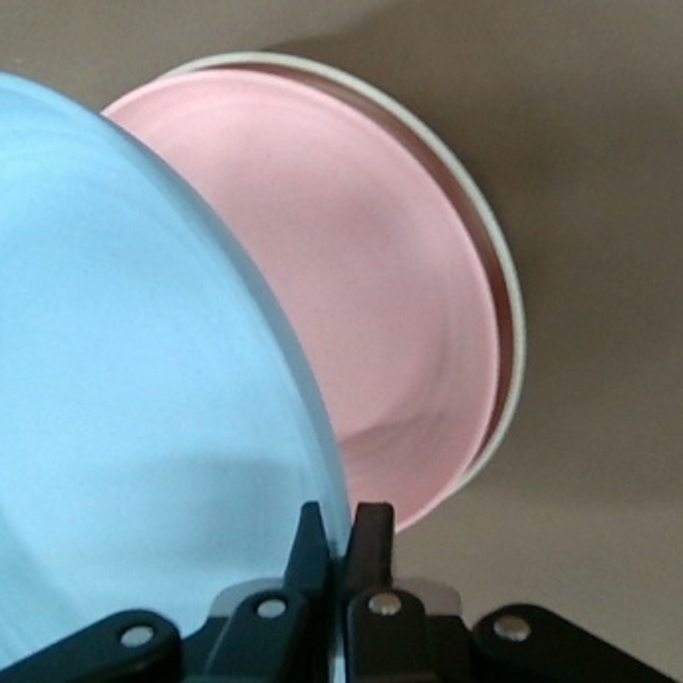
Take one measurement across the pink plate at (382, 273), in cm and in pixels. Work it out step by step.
True span ≈ 16.5 cm
Edge pixels: (231, 67), (484, 460)
Span in pixels = √((484 − 231)² + (460 − 67)²) = 467 px
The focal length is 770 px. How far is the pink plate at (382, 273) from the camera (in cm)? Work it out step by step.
Depth = focal length × true span ÷ span in pixels = 770 × 16.5 ÷ 467 = 27.2 cm
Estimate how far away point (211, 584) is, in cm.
20.5
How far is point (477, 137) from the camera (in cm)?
27.5
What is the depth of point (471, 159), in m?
0.279
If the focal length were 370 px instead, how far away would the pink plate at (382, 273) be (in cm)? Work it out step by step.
Depth = focal length × true span ÷ span in pixels = 370 × 16.5 ÷ 467 = 13.1 cm
